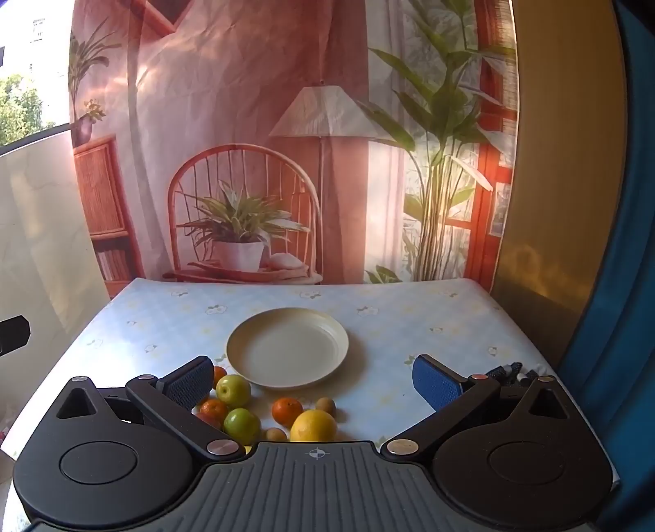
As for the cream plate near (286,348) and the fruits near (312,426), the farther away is the cream plate.
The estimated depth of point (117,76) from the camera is 55 cm.
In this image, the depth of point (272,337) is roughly 55 cm.
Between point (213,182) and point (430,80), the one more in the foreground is point (430,80).
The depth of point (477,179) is 66 cm.
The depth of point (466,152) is 63 cm.
